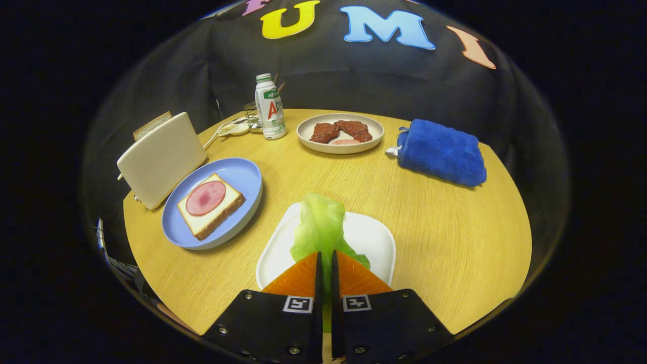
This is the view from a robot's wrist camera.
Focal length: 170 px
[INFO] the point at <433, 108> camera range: 42.5 cm
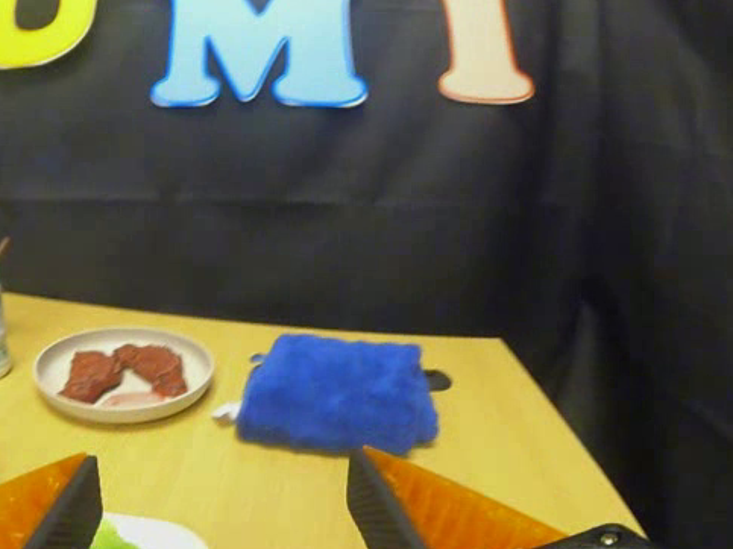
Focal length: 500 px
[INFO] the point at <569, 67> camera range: 54.0 cm
